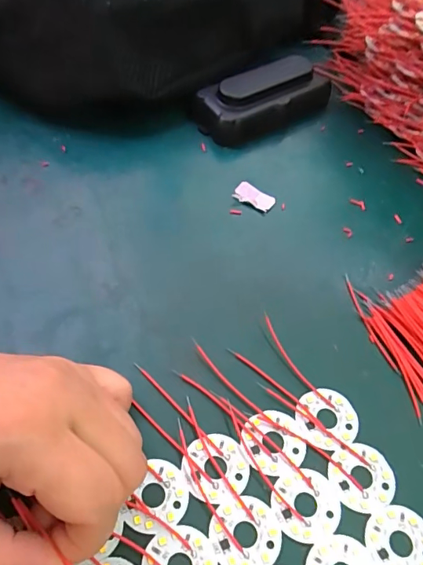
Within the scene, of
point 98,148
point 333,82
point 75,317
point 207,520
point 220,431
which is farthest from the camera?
point 333,82

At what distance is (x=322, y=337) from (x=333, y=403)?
0.128ft

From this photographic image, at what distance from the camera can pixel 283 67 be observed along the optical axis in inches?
14.31

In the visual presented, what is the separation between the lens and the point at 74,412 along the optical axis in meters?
0.166

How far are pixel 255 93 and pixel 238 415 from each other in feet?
0.767

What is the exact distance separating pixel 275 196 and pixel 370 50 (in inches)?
5.60

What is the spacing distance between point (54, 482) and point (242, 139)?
0.882 feet

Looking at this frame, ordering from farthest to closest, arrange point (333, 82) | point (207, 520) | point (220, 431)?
point (333, 82) > point (220, 431) > point (207, 520)

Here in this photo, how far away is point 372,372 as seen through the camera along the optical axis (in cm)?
25.0

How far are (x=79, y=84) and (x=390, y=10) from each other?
0.220m

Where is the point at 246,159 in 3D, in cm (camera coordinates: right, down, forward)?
(2.4, -8.7, 34.0)

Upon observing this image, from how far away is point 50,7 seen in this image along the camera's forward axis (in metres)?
0.315

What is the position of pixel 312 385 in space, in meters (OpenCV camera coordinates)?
(0.053, 0.054, 0.240)

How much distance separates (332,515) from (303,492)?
0.051ft

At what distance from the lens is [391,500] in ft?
0.687

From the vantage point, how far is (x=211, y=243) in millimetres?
289

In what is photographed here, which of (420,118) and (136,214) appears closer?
(136,214)

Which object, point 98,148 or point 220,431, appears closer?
point 220,431

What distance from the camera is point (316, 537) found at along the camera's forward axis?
198 millimetres

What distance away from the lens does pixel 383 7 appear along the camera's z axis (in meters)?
0.344

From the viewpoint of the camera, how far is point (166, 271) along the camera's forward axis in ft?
0.896

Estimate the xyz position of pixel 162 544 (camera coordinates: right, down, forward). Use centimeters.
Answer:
(-2.1, 11.2, 19.1)

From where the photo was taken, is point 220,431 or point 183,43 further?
point 183,43
